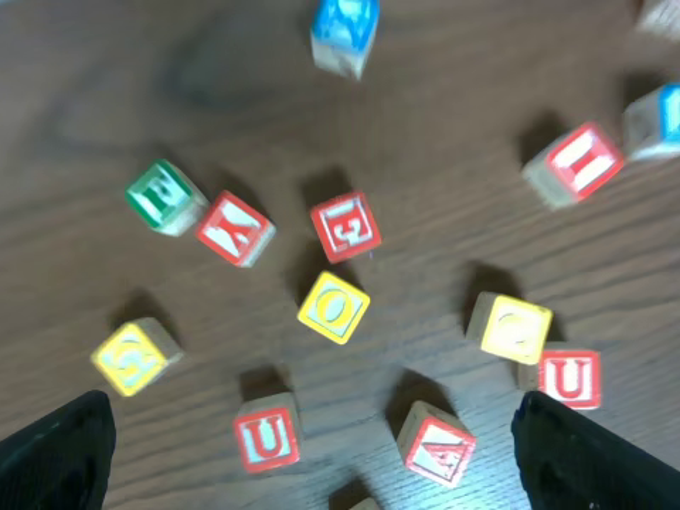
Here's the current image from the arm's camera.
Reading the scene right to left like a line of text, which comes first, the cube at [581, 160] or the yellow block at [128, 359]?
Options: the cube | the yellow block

the cube

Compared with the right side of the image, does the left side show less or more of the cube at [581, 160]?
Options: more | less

less

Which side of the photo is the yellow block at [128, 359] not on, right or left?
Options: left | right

right

